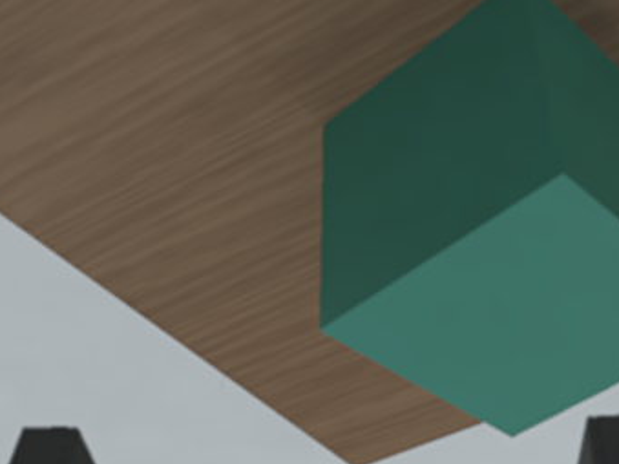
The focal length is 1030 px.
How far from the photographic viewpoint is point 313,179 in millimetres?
228

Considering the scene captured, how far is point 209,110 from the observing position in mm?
214

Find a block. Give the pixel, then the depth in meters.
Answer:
(514, 220), 0.158 meters

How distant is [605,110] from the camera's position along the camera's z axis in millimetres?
181

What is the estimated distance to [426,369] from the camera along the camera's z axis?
188 millimetres

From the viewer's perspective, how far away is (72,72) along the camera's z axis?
0.207 metres

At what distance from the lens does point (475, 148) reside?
17.0cm

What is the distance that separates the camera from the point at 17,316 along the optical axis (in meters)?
0.269
